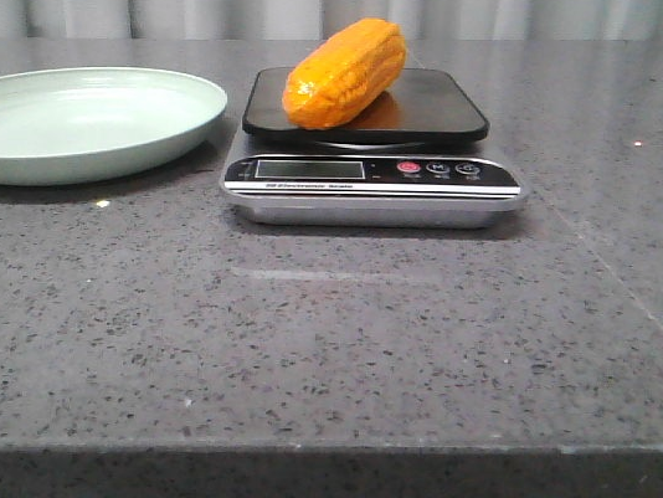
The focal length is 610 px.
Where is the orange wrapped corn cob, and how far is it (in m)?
(345, 70), 0.310 m
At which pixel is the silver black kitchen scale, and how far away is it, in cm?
(365, 138), 32.3 cm
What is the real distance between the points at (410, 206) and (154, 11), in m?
0.62
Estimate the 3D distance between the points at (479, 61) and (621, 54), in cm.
16.9
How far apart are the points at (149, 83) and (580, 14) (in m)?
0.61
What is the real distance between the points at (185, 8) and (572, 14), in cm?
50.9
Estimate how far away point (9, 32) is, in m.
0.78
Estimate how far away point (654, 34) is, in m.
0.82
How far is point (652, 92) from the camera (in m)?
0.84
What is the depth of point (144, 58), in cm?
82.3
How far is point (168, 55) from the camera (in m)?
0.82
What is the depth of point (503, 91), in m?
0.78
